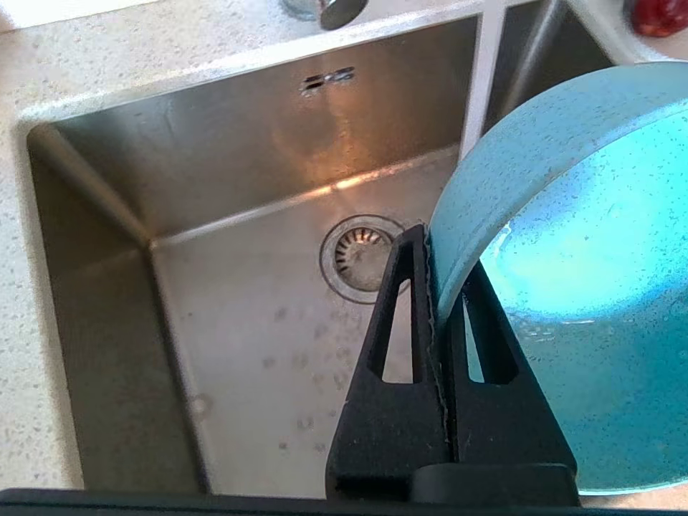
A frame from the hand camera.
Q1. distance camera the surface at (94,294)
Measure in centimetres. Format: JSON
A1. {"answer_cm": 39.8}

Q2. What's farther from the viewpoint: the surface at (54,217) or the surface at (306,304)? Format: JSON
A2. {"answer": "surface at (306,304)"}

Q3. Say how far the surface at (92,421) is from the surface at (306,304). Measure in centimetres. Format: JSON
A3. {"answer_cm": 26.0}

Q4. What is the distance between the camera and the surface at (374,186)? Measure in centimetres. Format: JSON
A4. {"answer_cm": 60.4}

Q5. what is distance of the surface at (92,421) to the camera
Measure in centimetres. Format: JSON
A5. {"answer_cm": 32.0}

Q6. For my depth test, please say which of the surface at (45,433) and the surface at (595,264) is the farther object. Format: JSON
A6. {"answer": "surface at (45,433)"}

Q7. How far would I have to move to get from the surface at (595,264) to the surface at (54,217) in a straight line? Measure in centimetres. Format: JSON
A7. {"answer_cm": 38.1}

